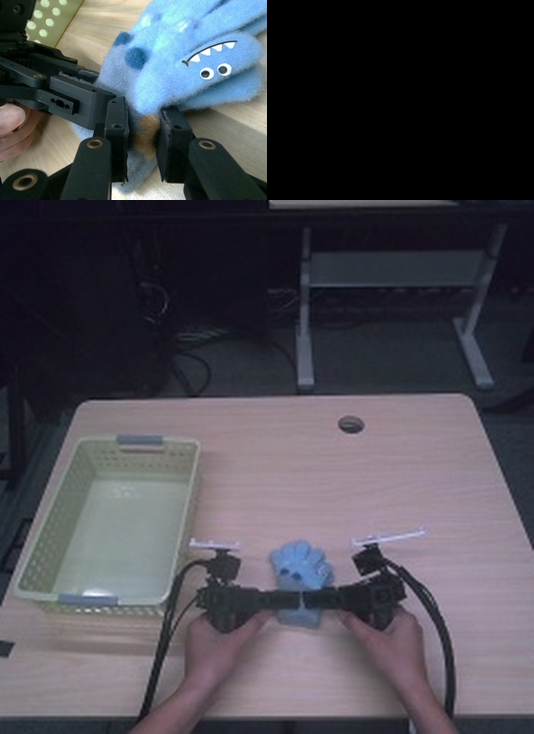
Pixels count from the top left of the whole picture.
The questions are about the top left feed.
From where this photo was taken, how far away is the glove near (195,57)?
a) 4.3 centimetres b) 8.3 centimetres
=> b)
From where this photo was taken, how far away is the basket near (55,12)?
a) 203.6 centimetres b) 98.0 centimetres c) 47.2 centimetres d) 22.7 centimetres
=> d)
From where this photo was taken, how far away is the spot at pixel (196,183)?
a) 6.4 centimetres b) 3.0 centimetres
=> a)
